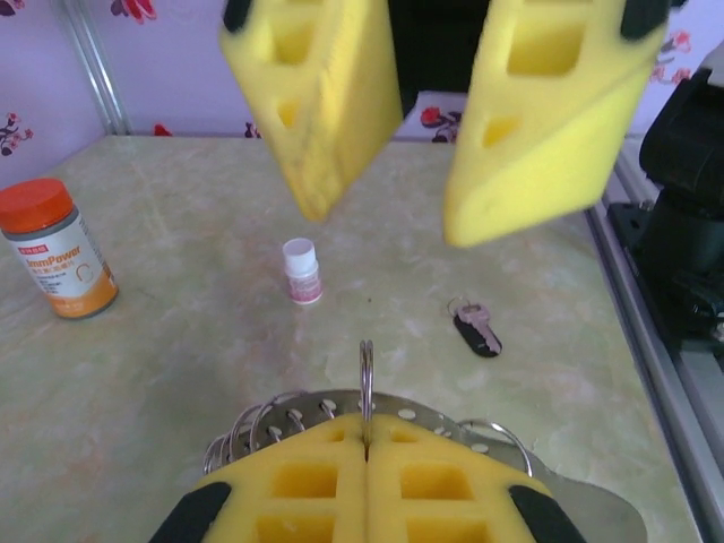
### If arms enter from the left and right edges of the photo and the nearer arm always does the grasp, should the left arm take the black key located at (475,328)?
no

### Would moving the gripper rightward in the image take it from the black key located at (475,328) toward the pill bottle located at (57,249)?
no

